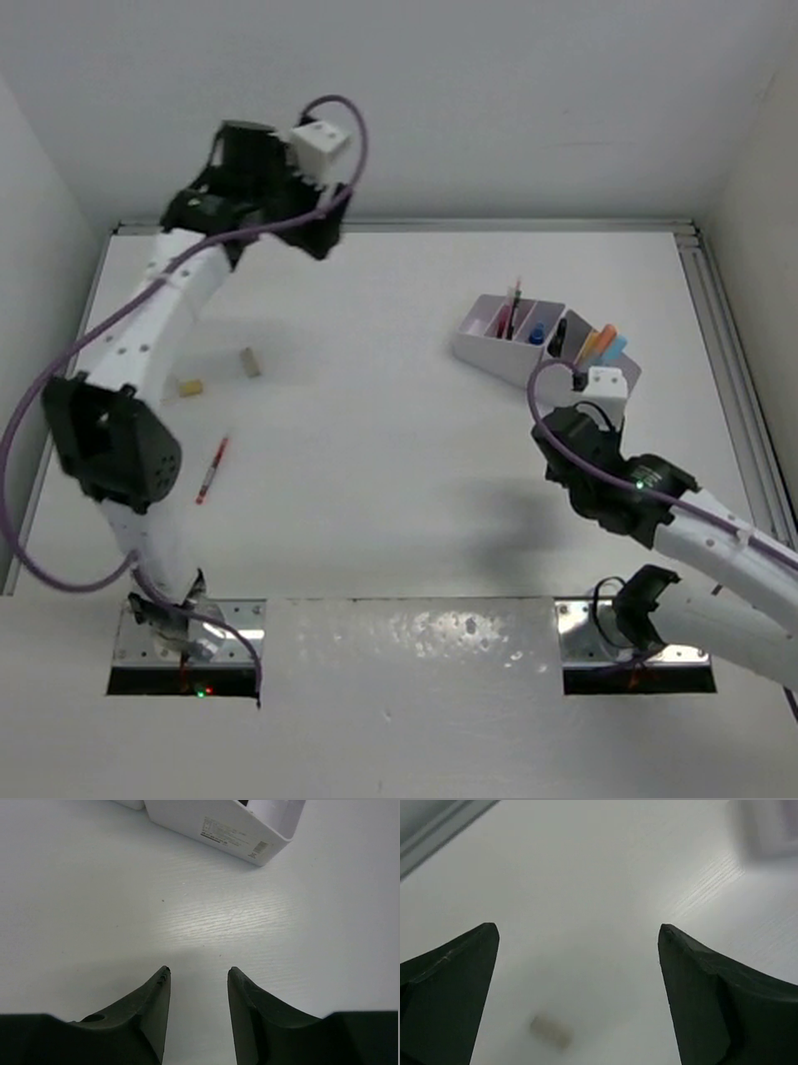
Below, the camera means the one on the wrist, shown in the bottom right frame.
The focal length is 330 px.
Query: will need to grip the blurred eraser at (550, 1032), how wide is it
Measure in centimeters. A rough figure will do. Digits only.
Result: 3
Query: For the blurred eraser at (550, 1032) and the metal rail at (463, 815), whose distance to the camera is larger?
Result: metal rail
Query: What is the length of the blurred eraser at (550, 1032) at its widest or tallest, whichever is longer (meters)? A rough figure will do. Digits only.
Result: 0.06
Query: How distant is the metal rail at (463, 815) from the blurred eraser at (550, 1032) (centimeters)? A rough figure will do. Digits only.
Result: 33
